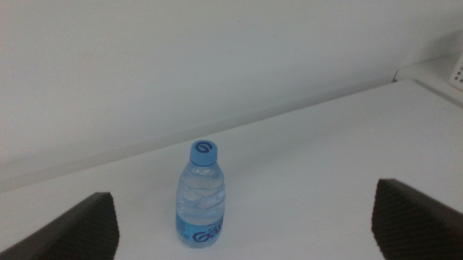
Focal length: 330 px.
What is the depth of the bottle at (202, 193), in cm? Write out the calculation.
True size ~ 6.1 cm
Edge pixels: (176, 193), (225, 193)
Apparent size = 225 - 176 = 49 px
Depth = focal length * true size / apparent size = 330 * 6.1 / 49 = 41.1 cm
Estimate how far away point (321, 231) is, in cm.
49.5
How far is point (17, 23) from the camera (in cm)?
42.1
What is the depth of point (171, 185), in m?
0.536
